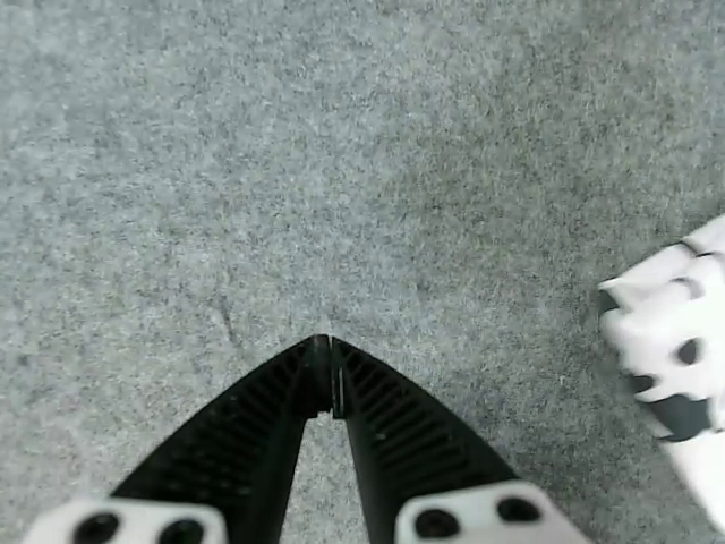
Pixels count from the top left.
The white shirt located at (674, 363) sits 0.175 metres from the camera.
Pixel (420, 517) sits 0.073 metres from the camera.
Pixel (474, 221) sits 0.200 metres from the camera.
Pixel (588, 491) sits 0.206 metres from the camera.
Pixel (335, 167) sits 0.198 metres from the camera.
Pixel (310, 406) sits 0.120 metres from the camera.
The camera is separated from pixel (180, 120) by 0.196 metres.
